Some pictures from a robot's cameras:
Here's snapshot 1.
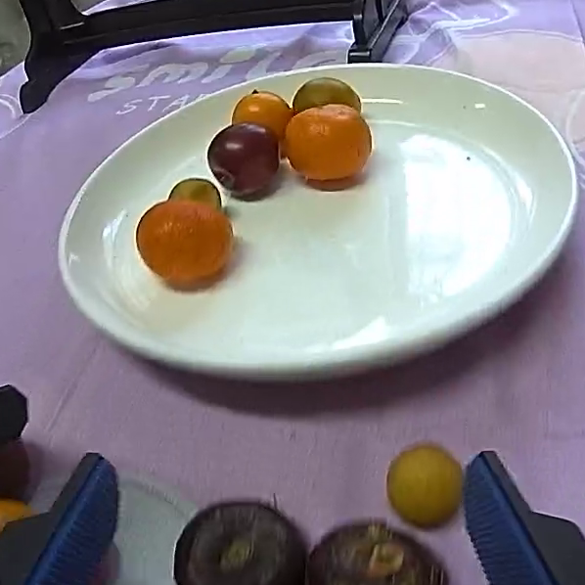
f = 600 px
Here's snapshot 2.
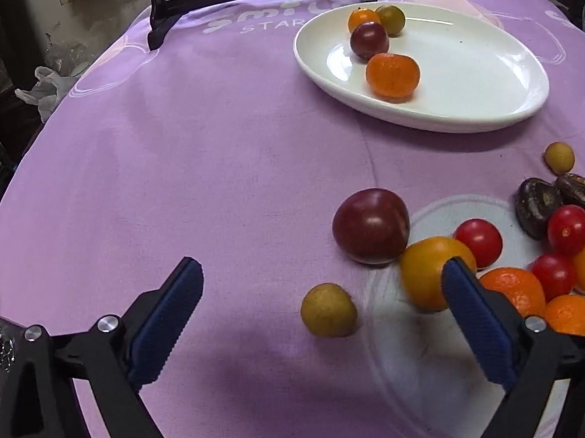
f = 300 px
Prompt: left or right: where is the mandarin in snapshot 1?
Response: left

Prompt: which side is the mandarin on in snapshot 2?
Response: right

